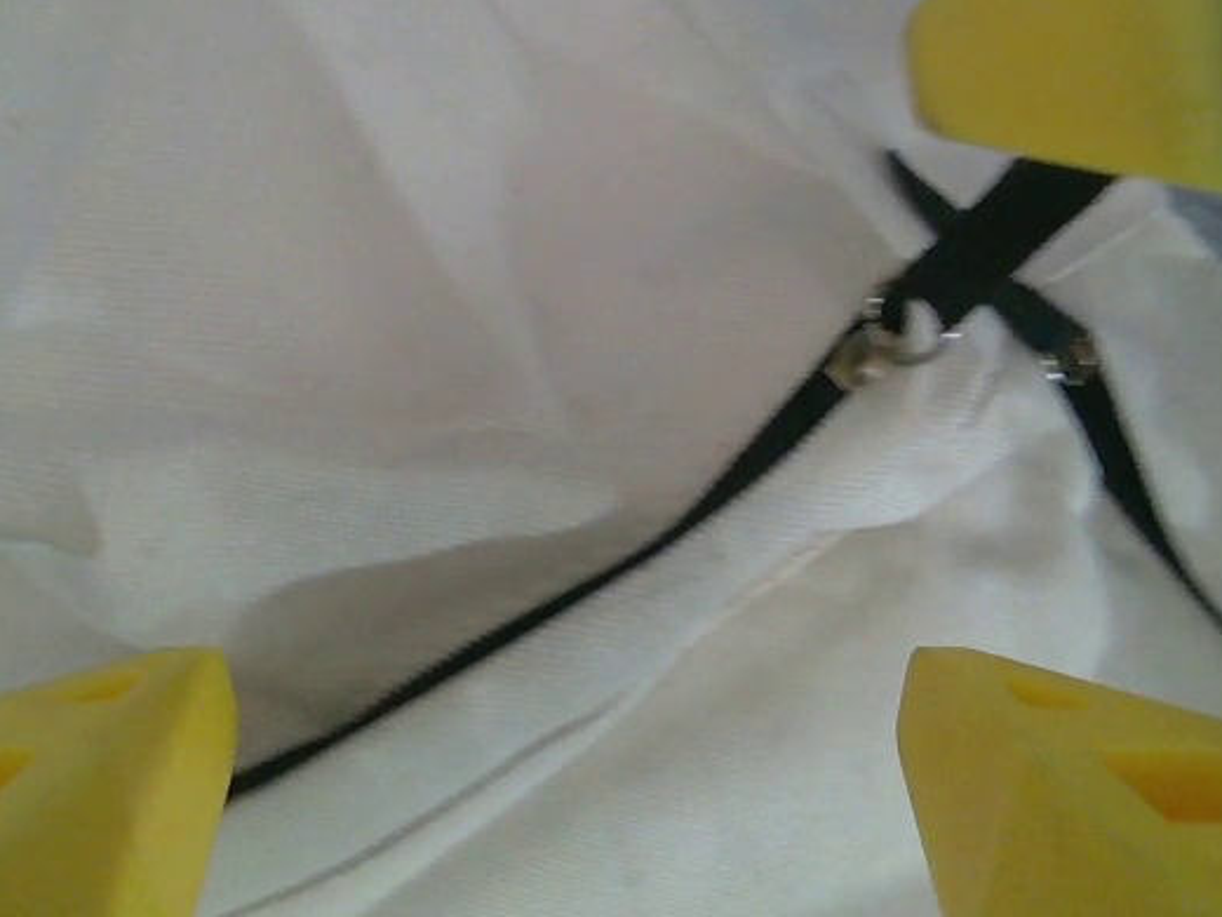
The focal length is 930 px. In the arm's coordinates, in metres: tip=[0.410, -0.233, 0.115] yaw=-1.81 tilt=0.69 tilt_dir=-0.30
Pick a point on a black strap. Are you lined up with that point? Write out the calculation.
Black strap: at (1063, 342)
Spot straight below the gripper: (549, 658)
Gap right in the picture ≈ 0.093 m
Gap up in the picture ≈ 0.054 m
Picture right, in the arm's axes = (cos(yaw), sin(yaw)) = (cos(-1.81), sin(-1.81)) = (-0.237, -0.972)
Picture up, in the arm's axes = (-sin(yaw), cos(yaw)) = (0.972, -0.237)
Move = gap right × picture right + gap up × picture up = 0.093 × (-0.237, -0.972) + 0.054 × (0.972, -0.237) = (0.030, -0.103) m
Target = tip + move = (0.410, -0.233) + (0.030, -0.103) = (0.440, -0.336) m
Distance to move = √(0.030² + (-0.103)²) = 0.107 m
Lined up (within 0.02 m)? 0.107 ≥ 0.02, so no
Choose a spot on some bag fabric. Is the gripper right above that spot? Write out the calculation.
Bag fabric: at (332, 198)
Spot straight below the gripper: (549, 658)
Gap right in the picture ≈ -0.040 m
Gap up in the picture ≈ 0.078 m
Picture right, in the arm's axes = (cos(yaw), sin(yaw)) = (cos(-1.81), sin(-1.81)) = (-0.237, -0.972)
Picture up, in the arm's axes = (-sin(yaw), cos(yaw)) = (0.972, -0.237)
Move = gap right × picture right + gap up × picture up = -0.040 × (-0.237, -0.972) + 0.078 × (0.972, -0.237) = (0.085, 0.020) m
Target = tip + move = (0.410, -0.233) + (0.085, 0.020) = (0.495, -0.213) m
Distance to move = √(0.085² + 0.020²) = 0.087 m
Lined up (within 0.02 m)? 0.087 ≥ 0.02, so no
